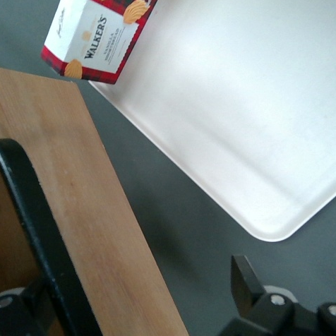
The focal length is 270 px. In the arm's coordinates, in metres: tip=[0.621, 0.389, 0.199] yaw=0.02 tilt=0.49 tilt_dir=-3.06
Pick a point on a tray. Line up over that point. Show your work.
Tray: pixel (254, 103)
Where the gripper would land: (148, 260)
Error right in the picture ≈ 0.015 m
Error up in the picture ≈ 0.098 m
Picture right, in the arm's axes = (cos(yaw), sin(yaw)) = (cos(0.02), sin(0.02)) = (1.000, 0.020)
Picture up, in the arm's axes = (-sin(yaw), cos(yaw)) = (-0.020, 1.000)
Move = error right × picture right + error up × picture up = 0.015 × (1.000, 0.020) + 0.098 × (-0.020, 1.000) = (0.013, 0.098) m
Goal = tip + move = (0.621, 0.389) + (0.013, 0.098) = (0.634, 0.487) m
Length of the move = √(0.013² + 0.098²) = 0.099 m
Lined up already (within 0.02 m)? 0.099 ≥ 0.02, so no
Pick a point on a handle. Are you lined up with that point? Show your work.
Handle: pixel (28, 209)
Where the gripper would land: (148, 260)
Error right in the picture ≈ -0.025 m
Error up in the picture ≈ 0.043 m
Picture right, in the arm's axes = (cos(yaw), sin(yaw)) = (cos(0.02), sin(0.02)) = (1.000, 0.020)
Picture up, in the arm's axes = (-sin(yaw), cos(yaw)) = (-0.020, 1.000)
Move = error right × picture right + error up × picture up = -0.025 × (1.000, 0.020) + 0.043 × (-0.020, 1.000) = (-0.026, 0.042) m
Goal = tip + move = (0.621, 0.389) + (-0.026, 0.042) = (0.595, 0.431) m
Length of the move = √((-0.026)² + 0.042²) = 0.049 m
Lined up (within 0.02 m)? 0.049 ≥ 0.02, so no
